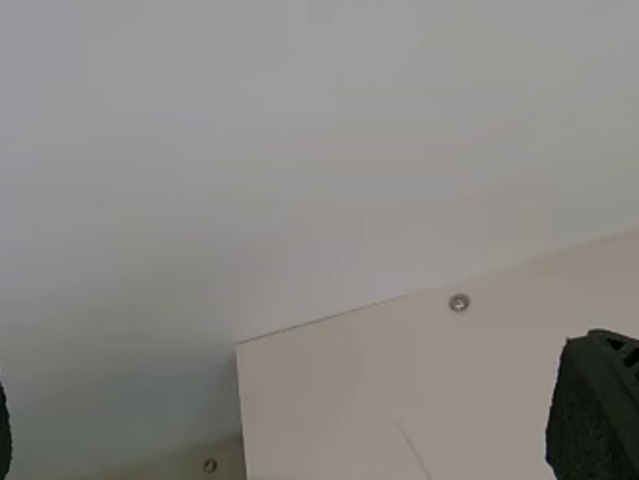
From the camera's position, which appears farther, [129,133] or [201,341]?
[201,341]

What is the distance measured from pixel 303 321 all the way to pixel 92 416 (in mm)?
206

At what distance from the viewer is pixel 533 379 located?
0.485m

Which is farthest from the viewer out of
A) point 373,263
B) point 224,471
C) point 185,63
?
point 224,471

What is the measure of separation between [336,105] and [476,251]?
166 mm

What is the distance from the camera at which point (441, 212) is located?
0.488 m

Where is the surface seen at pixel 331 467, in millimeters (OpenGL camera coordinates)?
(8, -149, -489)

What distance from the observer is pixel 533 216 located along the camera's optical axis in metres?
0.501

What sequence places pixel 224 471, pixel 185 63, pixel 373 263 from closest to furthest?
1. pixel 185 63
2. pixel 373 263
3. pixel 224 471

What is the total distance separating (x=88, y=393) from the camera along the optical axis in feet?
1.942

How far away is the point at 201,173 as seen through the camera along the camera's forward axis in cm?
43.9

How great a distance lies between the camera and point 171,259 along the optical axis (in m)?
0.489

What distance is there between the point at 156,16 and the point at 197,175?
102 mm

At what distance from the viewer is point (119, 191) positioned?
44.1 centimetres

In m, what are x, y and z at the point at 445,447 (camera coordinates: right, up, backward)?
(0.081, -0.133, -0.475)

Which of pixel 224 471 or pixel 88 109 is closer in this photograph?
pixel 88 109

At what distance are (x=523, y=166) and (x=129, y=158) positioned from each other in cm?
23.4

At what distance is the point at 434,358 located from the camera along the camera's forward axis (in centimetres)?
51.4

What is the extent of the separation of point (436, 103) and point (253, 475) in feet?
0.881

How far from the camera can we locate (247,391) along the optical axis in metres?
0.540

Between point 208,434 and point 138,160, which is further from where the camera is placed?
point 208,434

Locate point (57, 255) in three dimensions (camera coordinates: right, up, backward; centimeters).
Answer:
(-16.4, -1.0, -47.5)

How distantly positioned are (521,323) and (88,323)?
0.981ft
